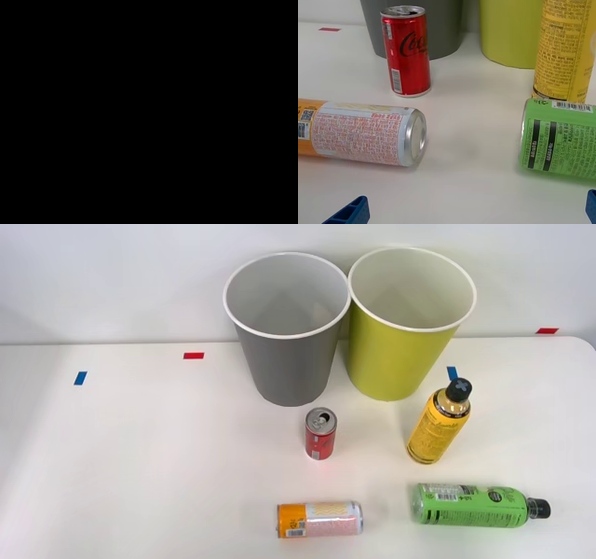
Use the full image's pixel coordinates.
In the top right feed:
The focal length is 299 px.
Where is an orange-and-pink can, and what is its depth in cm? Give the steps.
Pixel: (363, 133)
Endpoints: (358, 160), (363, 104)
Size in the image = sqrt((363 - 358)^2 + (160 - 104)^2) = 56 px
True size ≈ 5.0 cm
Depth = focal length * true size / size in the image = 299 * 5.0 / 56 = 26.7 cm
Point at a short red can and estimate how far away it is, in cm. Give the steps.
Pixel: (406, 51)
Endpoints: (402, 6), (410, 95)
Size in the image = sqrt((410 - 402)^2 + (95 - 6)^2) = 89 px
True size ≈ 11.0 cm
Depth = focal length * true size / size in the image = 299 * 11.0 / 89 = 37.0 cm
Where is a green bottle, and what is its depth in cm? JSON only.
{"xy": [593, 141], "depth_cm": 23.1}
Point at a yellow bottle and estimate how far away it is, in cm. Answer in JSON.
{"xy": [571, 17], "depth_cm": 28.6}
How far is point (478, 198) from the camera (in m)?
0.246
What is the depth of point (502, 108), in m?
0.367
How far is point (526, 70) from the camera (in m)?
0.464
